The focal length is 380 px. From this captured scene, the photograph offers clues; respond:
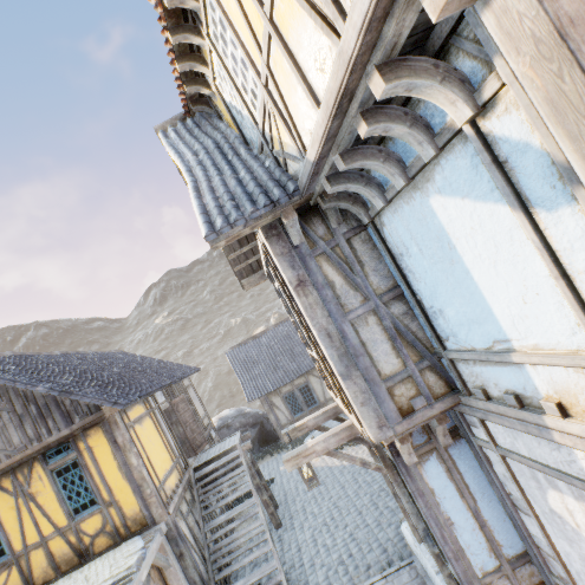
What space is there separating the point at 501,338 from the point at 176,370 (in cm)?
1613

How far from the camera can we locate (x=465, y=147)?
2.72m

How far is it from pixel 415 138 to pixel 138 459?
30.5ft

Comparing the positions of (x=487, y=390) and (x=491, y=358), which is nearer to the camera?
(x=491, y=358)

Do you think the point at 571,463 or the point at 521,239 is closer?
the point at 521,239

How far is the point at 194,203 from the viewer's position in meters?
4.66

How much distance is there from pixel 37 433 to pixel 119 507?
103 inches

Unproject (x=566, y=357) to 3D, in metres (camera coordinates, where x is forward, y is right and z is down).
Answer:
(2.75, 1.90, 0.46)

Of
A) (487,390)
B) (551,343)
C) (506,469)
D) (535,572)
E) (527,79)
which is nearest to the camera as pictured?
(527,79)

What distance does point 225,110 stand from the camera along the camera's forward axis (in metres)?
5.88

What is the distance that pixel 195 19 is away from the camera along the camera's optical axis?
15.9 ft

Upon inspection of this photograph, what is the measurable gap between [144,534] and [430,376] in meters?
7.78

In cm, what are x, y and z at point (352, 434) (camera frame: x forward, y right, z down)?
(574, 90, 216)

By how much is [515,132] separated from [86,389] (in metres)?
9.40

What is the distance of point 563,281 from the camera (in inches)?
97.4

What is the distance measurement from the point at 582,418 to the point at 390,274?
7.60ft

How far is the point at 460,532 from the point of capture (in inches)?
197

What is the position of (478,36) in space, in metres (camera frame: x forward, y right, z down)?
(2.21, 1.02, -1.42)

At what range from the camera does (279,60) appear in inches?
130

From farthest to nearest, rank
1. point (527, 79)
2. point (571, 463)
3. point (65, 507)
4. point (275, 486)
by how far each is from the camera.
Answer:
point (275, 486)
point (65, 507)
point (571, 463)
point (527, 79)

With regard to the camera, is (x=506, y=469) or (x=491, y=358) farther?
(x=506, y=469)

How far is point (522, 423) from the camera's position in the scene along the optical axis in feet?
11.8

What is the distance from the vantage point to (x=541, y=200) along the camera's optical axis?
2.38m
